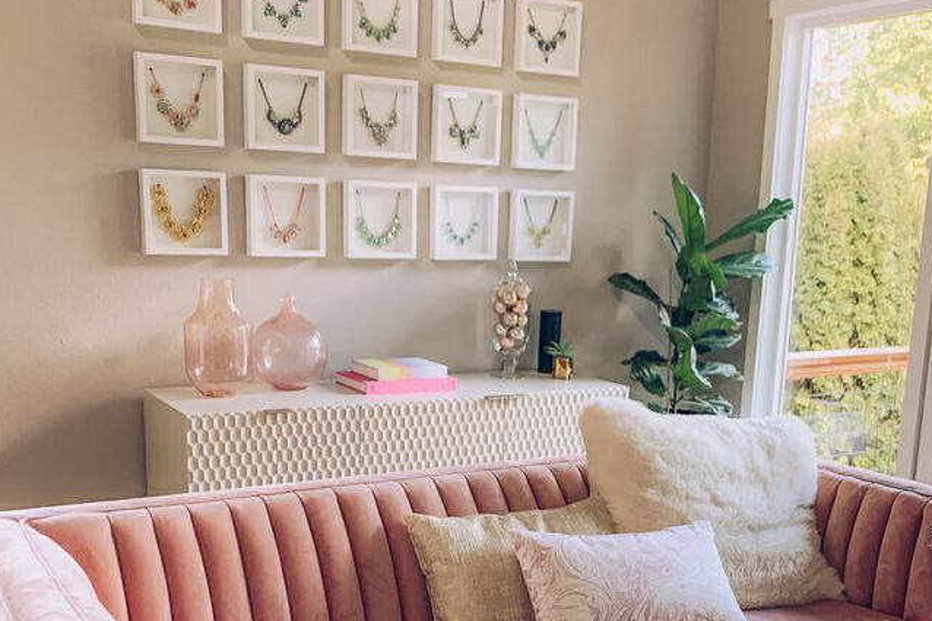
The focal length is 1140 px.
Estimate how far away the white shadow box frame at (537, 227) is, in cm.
402.0
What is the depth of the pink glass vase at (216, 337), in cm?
325.4
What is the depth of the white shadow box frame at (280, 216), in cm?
351.6
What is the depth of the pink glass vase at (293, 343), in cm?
335.4
